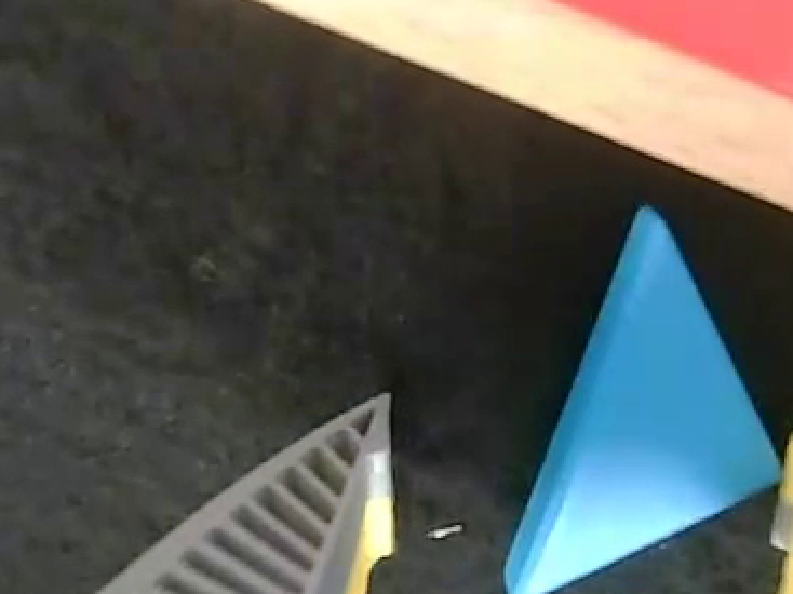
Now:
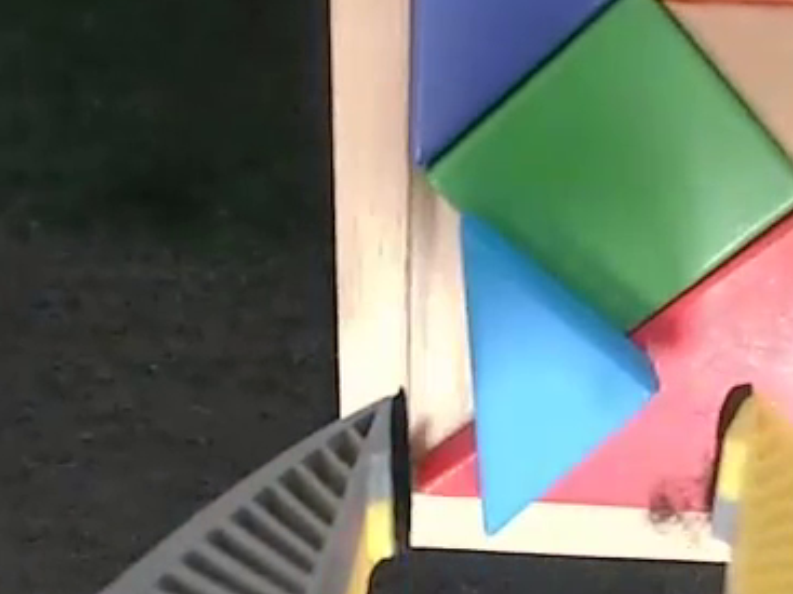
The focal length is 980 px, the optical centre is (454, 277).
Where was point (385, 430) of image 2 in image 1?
on the gripper
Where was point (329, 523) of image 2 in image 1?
on the gripper
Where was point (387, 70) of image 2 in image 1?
out of view
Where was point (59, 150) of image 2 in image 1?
out of view
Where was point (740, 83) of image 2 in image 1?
out of view
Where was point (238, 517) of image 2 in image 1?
on the gripper
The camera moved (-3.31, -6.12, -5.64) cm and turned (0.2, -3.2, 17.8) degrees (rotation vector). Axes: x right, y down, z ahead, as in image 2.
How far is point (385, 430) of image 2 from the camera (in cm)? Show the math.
In image 1: it moves with the camera, so can't triangulate
Depth ≈ 11.7 cm
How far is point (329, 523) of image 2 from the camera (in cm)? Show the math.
In image 1: it moves with the camera, so can't triangulate
Depth ≈ 10.5 cm
